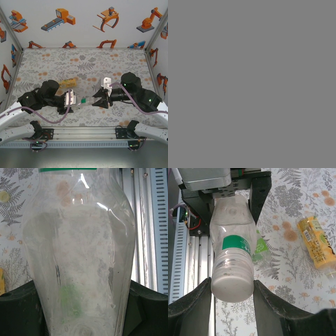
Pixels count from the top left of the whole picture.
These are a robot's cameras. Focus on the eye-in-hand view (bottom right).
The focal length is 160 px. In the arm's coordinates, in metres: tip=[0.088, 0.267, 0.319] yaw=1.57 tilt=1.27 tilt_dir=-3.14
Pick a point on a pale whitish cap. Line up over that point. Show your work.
Pale whitish cap: at (230, 289)
Spot straight below the gripper: (232, 282)
Offset right in the picture ≈ -0.001 m
Offset up in the picture ≈ -0.008 m
Picture right, in the arm's axes = (cos(yaw), sin(yaw)) = (cos(1.57), sin(1.57)) = (0.001, 1.000)
Picture up, in the arm's axes = (-sin(yaw), cos(yaw)) = (-1.000, 0.001)
Move = offset right · picture right + offset up · picture up = -0.001 · (0.001, 1.000) + (-0.008) · (-1.000, 0.001) = (0.008, -0.001) m
Goal = tip + move = (0.088, 0.267) + (0.008, -0.001) = (0.096, 0.266) m
Length of the move = √(0.008² + (-0.001)²) = 0.008 m
Lined up already (within 0.02 m)? 0.008 < 0.02, so yes
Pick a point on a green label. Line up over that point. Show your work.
Green label: at (236, 244)
Spot straight below the gripper: (232, 282)
Offset right in the picture ≈ 0.003 m
Offset up in the picture ≈ 0.040 m
Picture right, in the arm's axes = (cos(yaw), sin(yaw)) = (cos(1.57), sin(1.57)) = (0.001, 1.000)
Picture up, in the arm's axes = (-sin(yaw), cos(yaw)) = (-1.000, 0.001)
Move = offset right · picture right + offset up · picture up = 0.003 · (0.001, 1.000) + 0.040 · (-1.000, 0.001) = (-0.040, 0.003) m
Goal = tip + move = (0.088, 0.267) + (-0.040, 0.003) = (0.048, 0.270) m
Length of the move = √((-0.040)² + 0.003²) = 0.040 m
Lined up already (within 0.02 m)? 0.040 ≥ 0.02, so no
